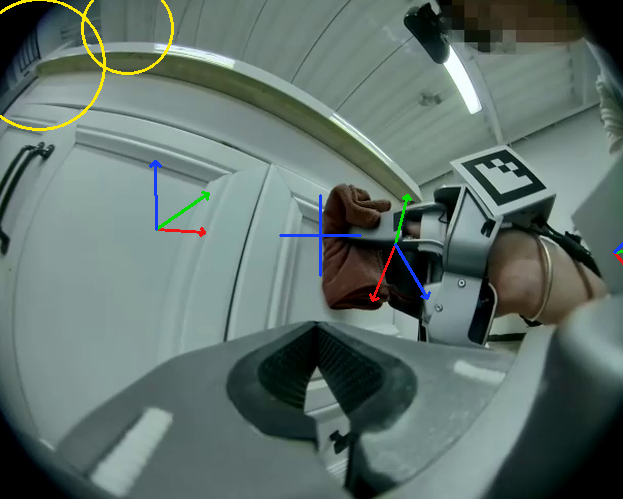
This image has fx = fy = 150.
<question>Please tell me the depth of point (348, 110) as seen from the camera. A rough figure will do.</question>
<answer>165 cm from the camera.</answer>
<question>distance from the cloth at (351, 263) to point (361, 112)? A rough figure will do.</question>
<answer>About 247 cm apart.</answer>
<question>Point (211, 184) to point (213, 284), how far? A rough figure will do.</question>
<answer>Just about 9 cm.</answer>
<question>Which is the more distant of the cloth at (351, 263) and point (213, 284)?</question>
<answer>The cloth at (351, 263) is further away.</answer>
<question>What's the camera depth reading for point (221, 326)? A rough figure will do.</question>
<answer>About 11 cm from the camera.</answer>
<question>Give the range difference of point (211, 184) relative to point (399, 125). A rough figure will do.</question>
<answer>Looks like -151 cm.</answer>
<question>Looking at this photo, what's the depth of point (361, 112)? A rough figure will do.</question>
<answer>Somewhere near 163 cm.</answer>
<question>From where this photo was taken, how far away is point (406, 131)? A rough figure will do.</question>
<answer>That's 170 cm.</answer>
